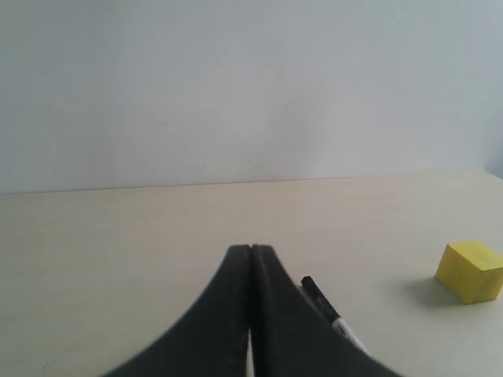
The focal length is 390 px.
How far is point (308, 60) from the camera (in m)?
0.713
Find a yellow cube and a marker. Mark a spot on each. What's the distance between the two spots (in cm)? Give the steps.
Yellow cube: at (471, 270), depth: about 51.8 cm
Marker: at (324, 304), depth: about 47.5 cm
Difference in the image plane: about 20.6 cm
Depth difference = 51.8 - 47.5 = 4.3 cm
Total distance = sqrt(difference in the image plane^2 + depth difference^2) = sqrt(20.6^2 + 4.3^2) = 21.0 cm
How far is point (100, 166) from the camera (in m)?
0.673
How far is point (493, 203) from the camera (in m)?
0.839
